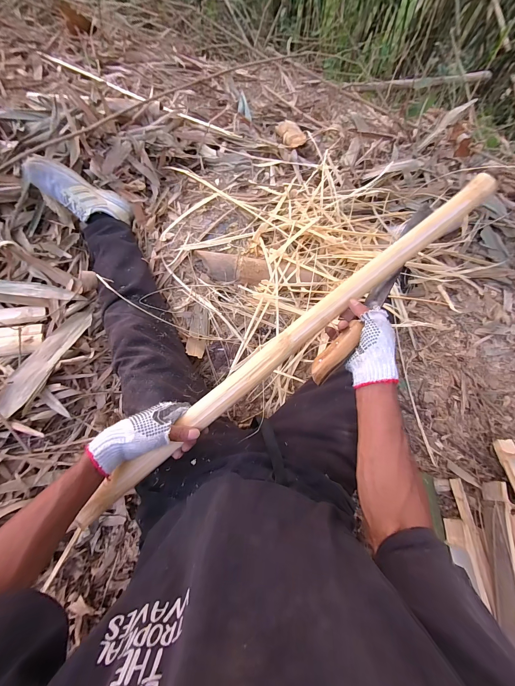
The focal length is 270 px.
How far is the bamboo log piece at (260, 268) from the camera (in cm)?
70.3
